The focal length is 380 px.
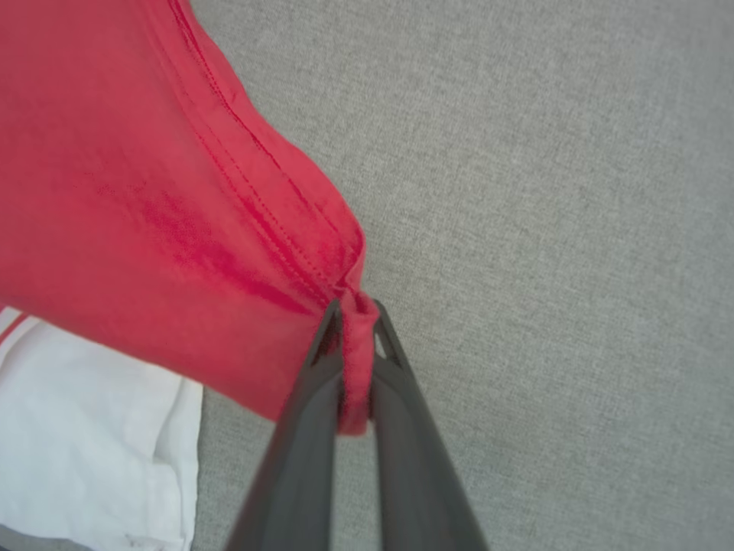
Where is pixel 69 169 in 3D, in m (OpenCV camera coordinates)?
(-0.123, -0.044, 0.145)

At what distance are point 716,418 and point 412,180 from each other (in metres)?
0.189

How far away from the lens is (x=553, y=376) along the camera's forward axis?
0.177 m

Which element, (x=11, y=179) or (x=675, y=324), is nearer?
(x=11, y=179)

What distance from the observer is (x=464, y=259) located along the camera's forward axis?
17.3 centimetres

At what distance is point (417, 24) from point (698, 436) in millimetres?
240

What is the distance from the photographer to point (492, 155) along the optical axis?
0.177 metres

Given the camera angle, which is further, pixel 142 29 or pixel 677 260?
pixel 677 260

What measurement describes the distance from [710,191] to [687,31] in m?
0.086

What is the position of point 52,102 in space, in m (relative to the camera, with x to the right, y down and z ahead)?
(-0.132, -0.073, 0.145)

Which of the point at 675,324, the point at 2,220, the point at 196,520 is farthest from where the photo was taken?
the point at 675,324

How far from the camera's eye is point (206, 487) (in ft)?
0.539

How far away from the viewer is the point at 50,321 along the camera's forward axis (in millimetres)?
145

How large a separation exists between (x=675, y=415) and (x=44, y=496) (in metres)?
0.290

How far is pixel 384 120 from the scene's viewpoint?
17.1 centimetres

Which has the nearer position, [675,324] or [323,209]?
[323,209]

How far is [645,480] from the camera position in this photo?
183 millimetres

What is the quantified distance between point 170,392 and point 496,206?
0.544 ft

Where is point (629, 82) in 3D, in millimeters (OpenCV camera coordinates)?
(129, -95, 190)

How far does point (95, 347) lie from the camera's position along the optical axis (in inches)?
5.93

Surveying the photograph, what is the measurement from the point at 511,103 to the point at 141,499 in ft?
0.793

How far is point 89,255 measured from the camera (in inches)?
5.70

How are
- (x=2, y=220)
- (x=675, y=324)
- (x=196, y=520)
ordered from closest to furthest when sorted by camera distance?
(x=2, y=220), (x=196, y=520), (x=675, y=324)
